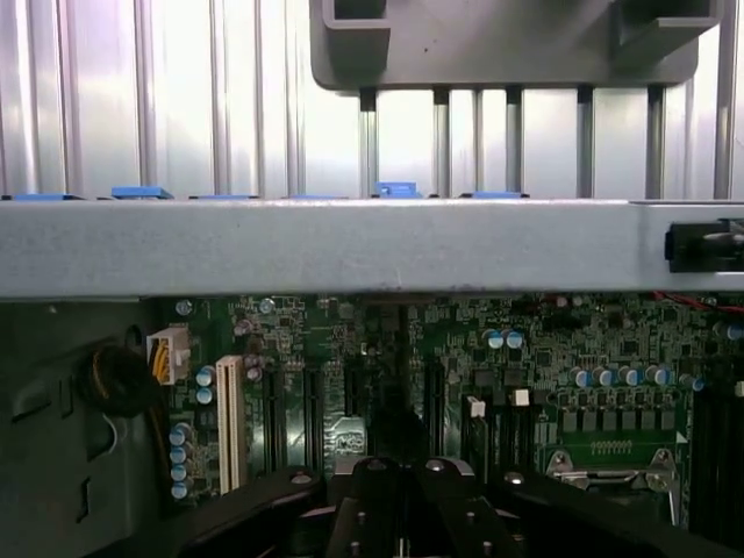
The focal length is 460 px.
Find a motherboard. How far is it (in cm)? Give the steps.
Location: (574, 388)
Endpoints: (168, 387), (692, 410)
Apparent size = sqrt((692 - 168)**2 + (410 - 387)**2) = 525 px
Physical size ~ 27.4 cm
Depth = focal length * physical size / apparent size = 460 * 27.4 / 525 = 24.0 cm
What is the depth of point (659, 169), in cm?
25.2
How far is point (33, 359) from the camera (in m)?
0.148
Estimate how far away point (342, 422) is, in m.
0.234
